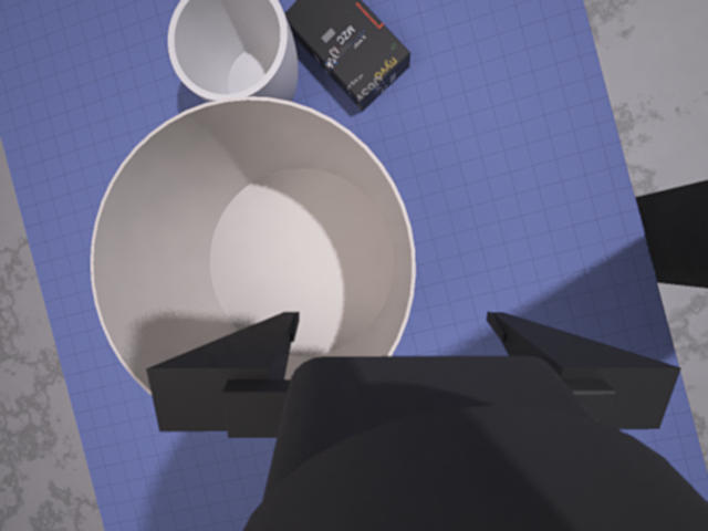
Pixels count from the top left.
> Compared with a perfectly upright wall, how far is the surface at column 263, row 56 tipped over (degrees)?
90°.
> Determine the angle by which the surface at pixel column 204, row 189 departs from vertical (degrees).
6°.
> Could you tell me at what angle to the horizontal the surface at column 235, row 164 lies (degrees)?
83°.
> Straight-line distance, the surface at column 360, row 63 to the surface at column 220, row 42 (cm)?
10.8 cm.
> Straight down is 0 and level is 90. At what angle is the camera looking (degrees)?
7°.
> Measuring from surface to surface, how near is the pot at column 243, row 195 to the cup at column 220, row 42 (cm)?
2.4 cm.
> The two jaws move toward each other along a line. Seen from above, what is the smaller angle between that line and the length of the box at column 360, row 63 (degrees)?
48°.
